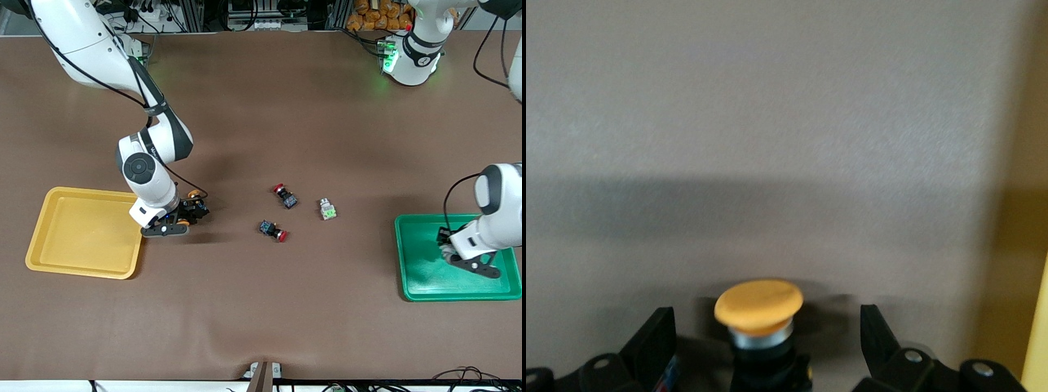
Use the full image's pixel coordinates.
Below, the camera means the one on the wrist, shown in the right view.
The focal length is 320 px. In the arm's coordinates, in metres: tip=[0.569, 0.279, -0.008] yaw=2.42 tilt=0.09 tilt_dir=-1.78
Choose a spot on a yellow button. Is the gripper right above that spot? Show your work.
Yellow button: at (758, 314)
Where the gripper would land: (767, 312)
Error right in the image ≈ 0.000 m
Error up in the image ≈ 0.012 m
Image right, in the arm's axes = (cos(yaw), sin(yaw)) = (cos(2.42), sin(2.42)) = (-0.751, 0.661)
Image up, in the arm's axes = (-sin(yaw), cos(yaw)) = (-0.661, -0.751)
Move = error right × image right + error up × image up = 0.000 × (-0.751, 0.661) + 0.012 × (-0.661, -0.751) = (-0.008, -0.009) m
Goal = tip + move = (0.569, 0.279) + (-0.008, -0.009) = (0.561, 0.270) m
Length of the move = √((-0.008)² + (-0.009)²) = 0.012 m
Lined up (within 0.02 m)? 0.012 < 0.02, so yes
